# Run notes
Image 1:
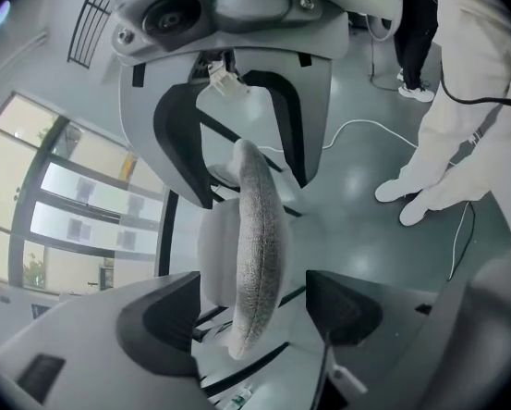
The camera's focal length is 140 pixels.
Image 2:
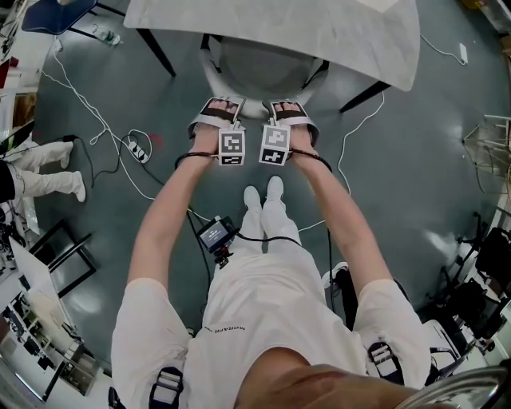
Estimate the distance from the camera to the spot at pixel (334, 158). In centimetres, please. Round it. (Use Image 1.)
84
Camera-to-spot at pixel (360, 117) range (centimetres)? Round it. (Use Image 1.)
79
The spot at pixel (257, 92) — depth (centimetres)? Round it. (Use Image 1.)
159
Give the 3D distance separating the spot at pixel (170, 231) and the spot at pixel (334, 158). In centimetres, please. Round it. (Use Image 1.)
99
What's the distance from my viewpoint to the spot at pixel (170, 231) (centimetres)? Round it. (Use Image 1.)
31
